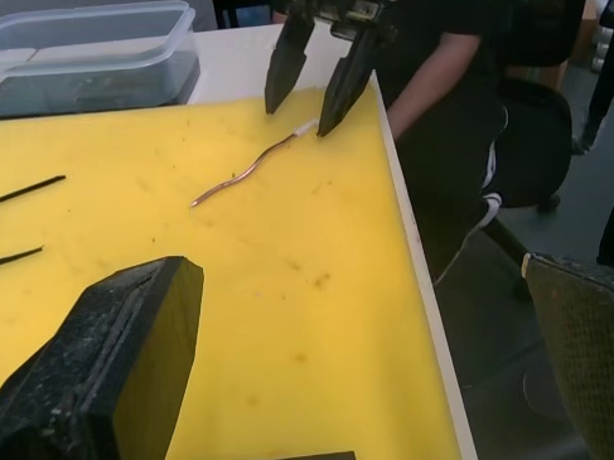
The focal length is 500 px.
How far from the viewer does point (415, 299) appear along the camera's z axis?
24.5 centimetres

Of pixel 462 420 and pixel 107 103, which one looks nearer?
pixel 462 420

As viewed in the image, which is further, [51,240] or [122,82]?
[122,82]

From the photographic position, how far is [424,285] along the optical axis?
25.2cm

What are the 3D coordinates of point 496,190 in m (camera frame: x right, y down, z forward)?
(0.312, -0.065, 0.816)

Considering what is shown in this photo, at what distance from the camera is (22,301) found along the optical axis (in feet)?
0.876

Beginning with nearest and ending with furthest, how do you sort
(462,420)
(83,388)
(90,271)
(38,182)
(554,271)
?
(83,388) < (554,271) < (462,420) < (90,271) < (38,182)

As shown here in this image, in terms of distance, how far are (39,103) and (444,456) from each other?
0.434 meters

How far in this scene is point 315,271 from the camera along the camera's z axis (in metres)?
0.264

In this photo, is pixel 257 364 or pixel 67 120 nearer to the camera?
pixel 257 364

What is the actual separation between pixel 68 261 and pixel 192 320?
22.4cm

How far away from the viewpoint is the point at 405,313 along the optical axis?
9.43 inches

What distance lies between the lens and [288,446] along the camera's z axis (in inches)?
7.70

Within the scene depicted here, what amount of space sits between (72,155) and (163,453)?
353 millimetres

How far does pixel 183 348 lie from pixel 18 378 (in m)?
0.029

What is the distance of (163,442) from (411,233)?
0.733 feet

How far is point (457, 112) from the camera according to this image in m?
0.790

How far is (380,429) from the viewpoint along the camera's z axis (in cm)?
19.8

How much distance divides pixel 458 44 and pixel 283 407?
42.1cm

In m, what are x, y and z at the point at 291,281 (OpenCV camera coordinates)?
(-0.008, 0.027, 0.260)

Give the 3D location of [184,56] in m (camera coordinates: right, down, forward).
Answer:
(-0.114, -0.162, 0.465)

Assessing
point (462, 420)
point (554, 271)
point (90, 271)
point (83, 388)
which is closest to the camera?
point (83, 388)

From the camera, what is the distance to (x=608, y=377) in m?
0.072
